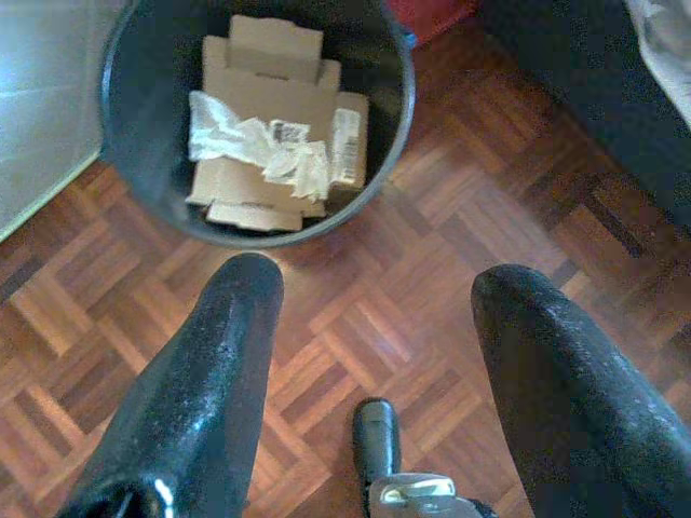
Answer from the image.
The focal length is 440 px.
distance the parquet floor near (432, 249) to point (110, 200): 52.4 centimeters
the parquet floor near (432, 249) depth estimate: 68.1 centimeters
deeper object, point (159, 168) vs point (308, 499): point (308, 499)
